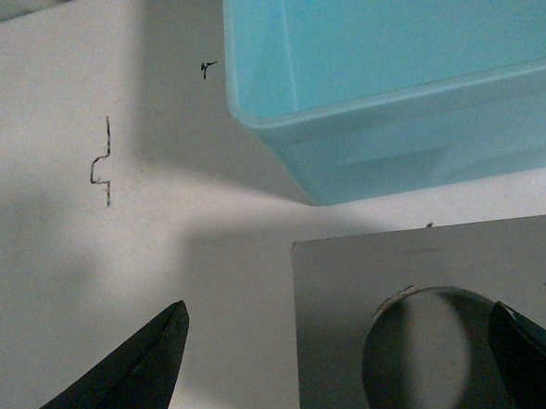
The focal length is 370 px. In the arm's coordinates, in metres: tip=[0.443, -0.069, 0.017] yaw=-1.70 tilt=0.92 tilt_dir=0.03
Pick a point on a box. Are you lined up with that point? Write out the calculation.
Box: at (377, 97)
Spot straight below the gripper: (333, 315)
Gap right in the picture ≈ 0.016 m
Gap up in the picture ≈ 0.060 m
Picture right, in the arm's axes = (cos(yaw), sin(yaw)) = (cos(-1.70), sin(-1.70)) = (-0.129, -0.992)
Picture up, in the arm's axes = (-sin(yaw), cos(yaw)) = (0.992, -0.129)
Move = gap right × picture right + gap up × picture up = 0.016 × (-0.129, -0.992) + 0.060 × (0.992, -0.129) = (0.057, -0.024) m
Goal = tip + move = (0.443, -0.069) + (0.057, -0.024) = (0.500, -0.093) m
Distance to move = √(0.057² + (-0.024)²) = 0.062 m
Lined up (within 0.02 m)? 0.062 ≥ 0.02, so no
